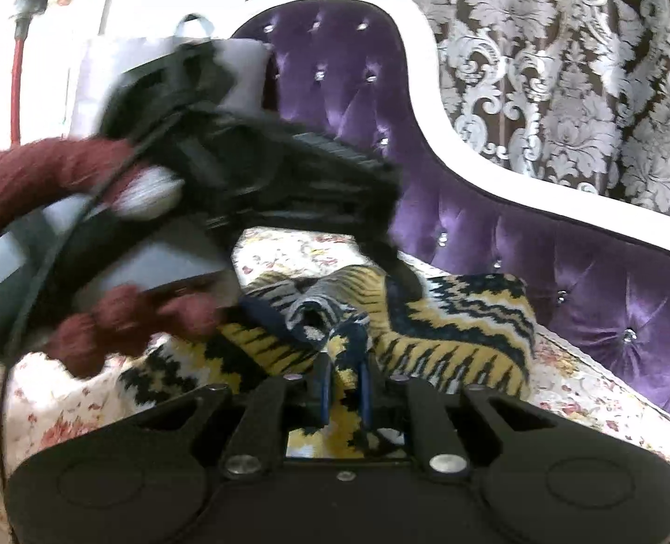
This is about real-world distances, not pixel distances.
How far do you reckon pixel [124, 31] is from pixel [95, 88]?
Somewhere around 29.3 cm.
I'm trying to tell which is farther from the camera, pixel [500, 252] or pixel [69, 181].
Pixel [500, 252] is farther.
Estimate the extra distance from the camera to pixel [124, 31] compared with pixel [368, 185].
Roughly 39.1 cm farther from the camera.
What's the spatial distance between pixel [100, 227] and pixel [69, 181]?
It comes to 3.0 cm.
